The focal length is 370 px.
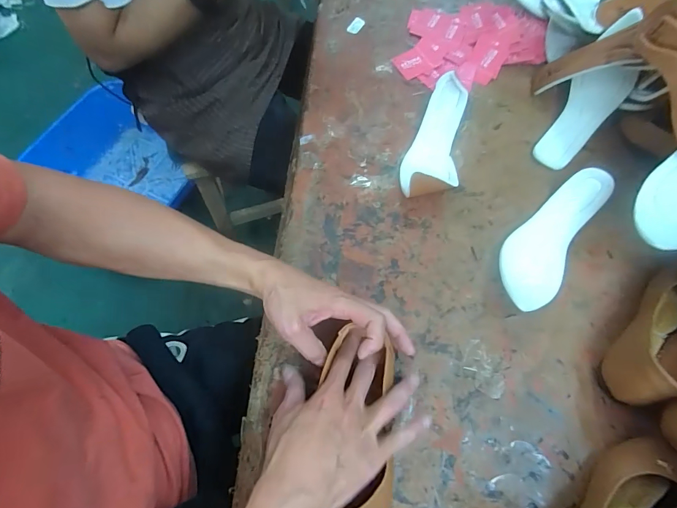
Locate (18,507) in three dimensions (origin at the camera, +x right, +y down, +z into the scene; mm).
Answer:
(-213, 169, 245)

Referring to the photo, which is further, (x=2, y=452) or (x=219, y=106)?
(x=219, y=106)

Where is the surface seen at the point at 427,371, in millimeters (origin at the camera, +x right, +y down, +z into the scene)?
(102, 134, 423)

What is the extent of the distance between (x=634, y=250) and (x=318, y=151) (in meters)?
0.454

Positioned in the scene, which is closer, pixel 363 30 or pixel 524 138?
pixel 524 138

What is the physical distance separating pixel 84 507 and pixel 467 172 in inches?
22.19

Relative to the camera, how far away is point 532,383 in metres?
0.419

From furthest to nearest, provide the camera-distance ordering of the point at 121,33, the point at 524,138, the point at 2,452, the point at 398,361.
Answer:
the point at 524,138
the point at 121,33
the point at 398,361
the point at 2,452

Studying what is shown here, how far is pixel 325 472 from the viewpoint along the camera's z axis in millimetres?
291

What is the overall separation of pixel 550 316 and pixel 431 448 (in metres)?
0.214

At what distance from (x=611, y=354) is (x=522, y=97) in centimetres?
41.6

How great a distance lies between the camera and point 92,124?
1408mm

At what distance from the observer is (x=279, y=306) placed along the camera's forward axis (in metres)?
0.368

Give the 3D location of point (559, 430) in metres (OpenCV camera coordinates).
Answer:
(0.239, 0.191, 0.401)

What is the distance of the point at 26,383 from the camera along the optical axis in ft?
0.912

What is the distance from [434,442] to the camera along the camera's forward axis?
0.392 meters

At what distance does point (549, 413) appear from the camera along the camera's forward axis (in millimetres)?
408

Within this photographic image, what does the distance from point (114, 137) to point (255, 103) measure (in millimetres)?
1075

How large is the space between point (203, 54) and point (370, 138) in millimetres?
336

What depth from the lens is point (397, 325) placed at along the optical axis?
0.400 meters

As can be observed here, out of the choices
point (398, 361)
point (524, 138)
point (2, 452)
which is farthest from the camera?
point (524, 138)

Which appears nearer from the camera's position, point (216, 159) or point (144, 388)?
point (144, 388)

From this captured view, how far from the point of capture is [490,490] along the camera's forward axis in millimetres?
378
